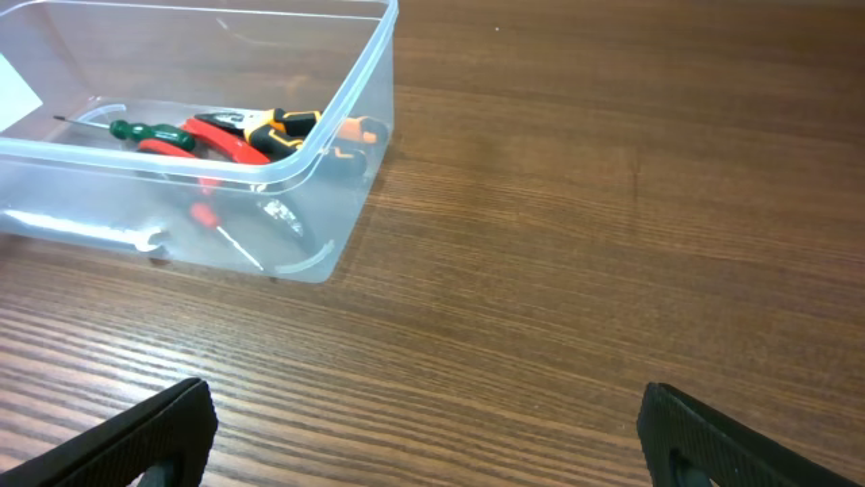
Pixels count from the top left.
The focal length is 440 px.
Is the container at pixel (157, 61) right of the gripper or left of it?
Left.

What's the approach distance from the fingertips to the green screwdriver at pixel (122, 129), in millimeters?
279 mm.

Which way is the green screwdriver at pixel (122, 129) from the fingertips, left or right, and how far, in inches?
9.7 in to the left.

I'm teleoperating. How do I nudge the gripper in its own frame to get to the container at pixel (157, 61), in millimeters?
228 mm to the left, 58 mm up and 318 mm forward.

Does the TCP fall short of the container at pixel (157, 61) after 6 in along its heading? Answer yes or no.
Yes.

